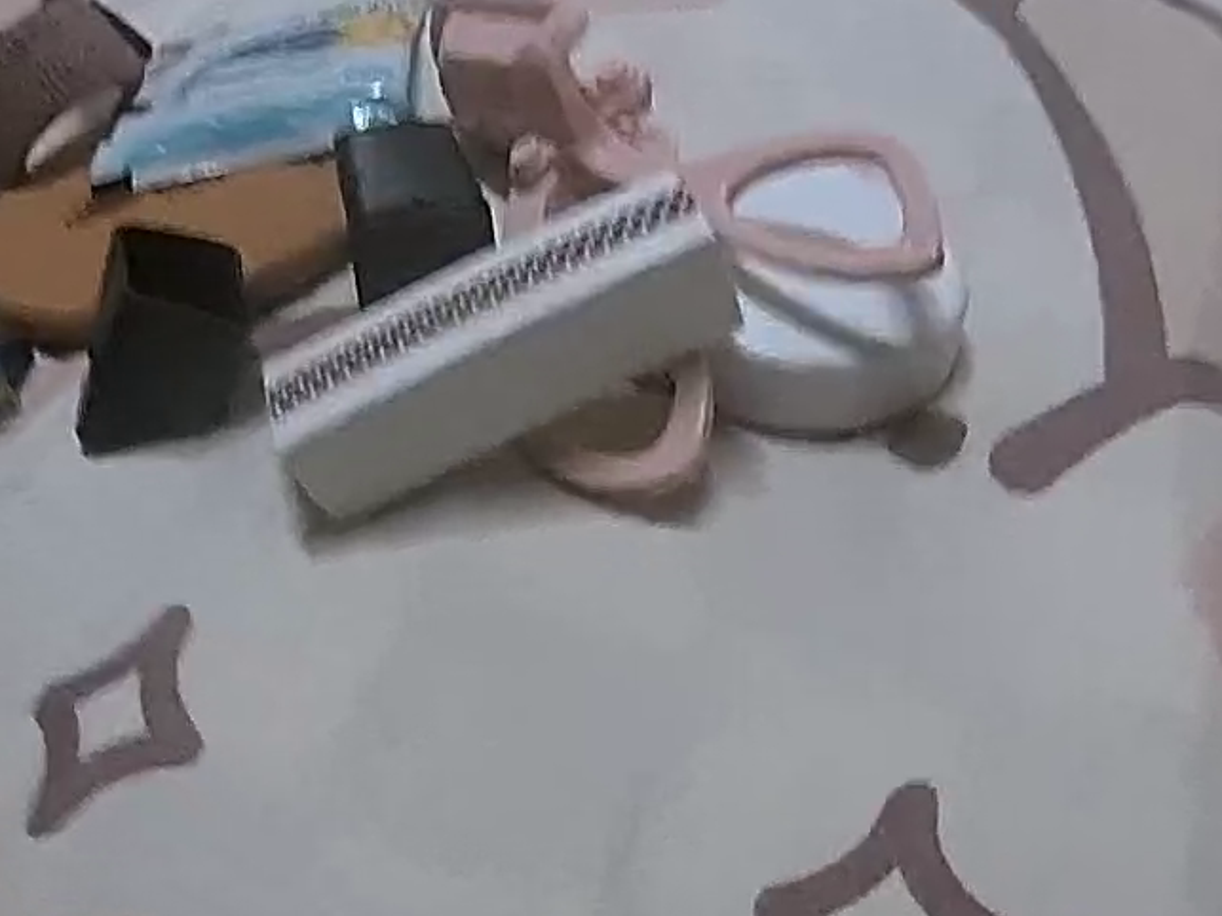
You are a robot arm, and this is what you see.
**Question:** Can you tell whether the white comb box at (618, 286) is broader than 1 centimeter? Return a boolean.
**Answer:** true

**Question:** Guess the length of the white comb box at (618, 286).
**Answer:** Somewhere around 6.4 centimeters.

